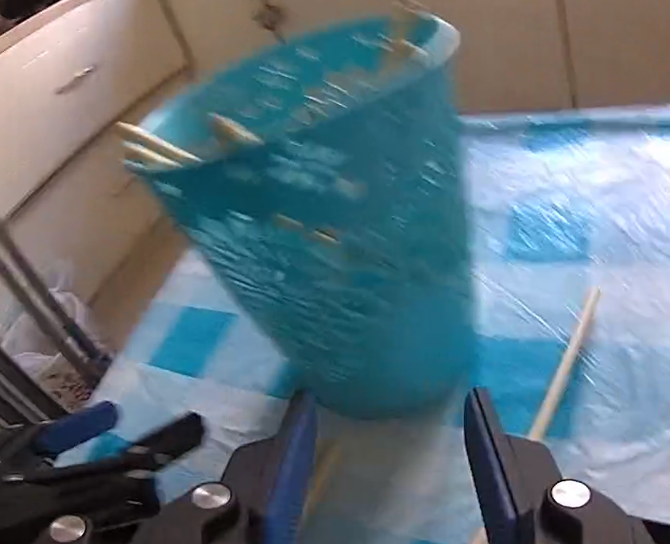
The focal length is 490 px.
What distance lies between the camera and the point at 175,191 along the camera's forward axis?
0.146m

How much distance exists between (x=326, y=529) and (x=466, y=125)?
33.8cm

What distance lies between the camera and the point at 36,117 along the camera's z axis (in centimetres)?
97.1

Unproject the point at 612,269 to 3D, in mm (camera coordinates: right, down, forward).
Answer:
(152, -2, 239)

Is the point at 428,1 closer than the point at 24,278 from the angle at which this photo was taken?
No

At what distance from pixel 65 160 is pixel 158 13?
534 mm

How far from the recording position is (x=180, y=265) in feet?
1.324

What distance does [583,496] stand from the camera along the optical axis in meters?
0.069

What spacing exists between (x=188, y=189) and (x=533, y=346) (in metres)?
0.176

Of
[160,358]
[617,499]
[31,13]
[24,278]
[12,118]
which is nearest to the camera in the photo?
[617,499]

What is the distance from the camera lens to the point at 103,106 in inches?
45.16

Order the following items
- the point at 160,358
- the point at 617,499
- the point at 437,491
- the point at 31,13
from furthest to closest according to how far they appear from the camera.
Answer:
1. the point at 31,13
2. the point at 160,358
3. the point at 437,491
4. the point at 617,499

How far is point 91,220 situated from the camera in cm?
117.6

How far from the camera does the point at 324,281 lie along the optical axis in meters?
0.165

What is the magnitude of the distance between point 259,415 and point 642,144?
1.064ft

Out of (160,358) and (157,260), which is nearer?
(160,358)

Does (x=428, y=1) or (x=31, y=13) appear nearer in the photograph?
(x=428, y=1)

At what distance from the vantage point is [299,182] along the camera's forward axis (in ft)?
0.452

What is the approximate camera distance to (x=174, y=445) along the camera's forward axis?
8.03 inches

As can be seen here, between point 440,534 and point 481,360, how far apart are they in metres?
0.091

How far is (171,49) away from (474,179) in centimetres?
129.1

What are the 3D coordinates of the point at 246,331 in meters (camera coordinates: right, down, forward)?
(-0.058, 0.038, 0.314)

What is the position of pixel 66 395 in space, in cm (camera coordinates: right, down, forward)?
(-47.8, 21.1, 74.7)
